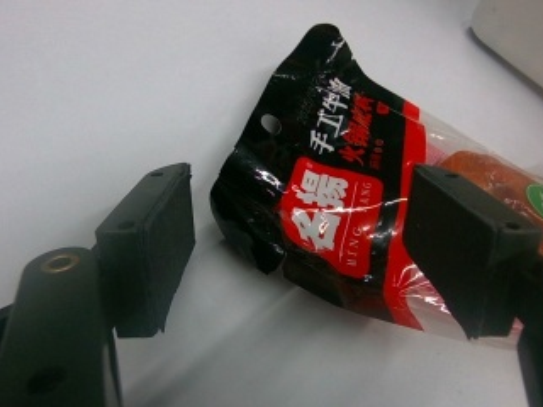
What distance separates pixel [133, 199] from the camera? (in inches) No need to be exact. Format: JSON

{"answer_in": 3}

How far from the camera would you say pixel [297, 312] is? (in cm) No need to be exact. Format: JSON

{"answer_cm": 11}

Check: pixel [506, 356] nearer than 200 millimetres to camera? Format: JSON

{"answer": true}

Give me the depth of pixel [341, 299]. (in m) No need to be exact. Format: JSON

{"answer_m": 0.11}

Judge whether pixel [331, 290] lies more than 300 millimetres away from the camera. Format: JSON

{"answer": false}

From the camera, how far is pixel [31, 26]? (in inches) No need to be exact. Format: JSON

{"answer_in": 6}

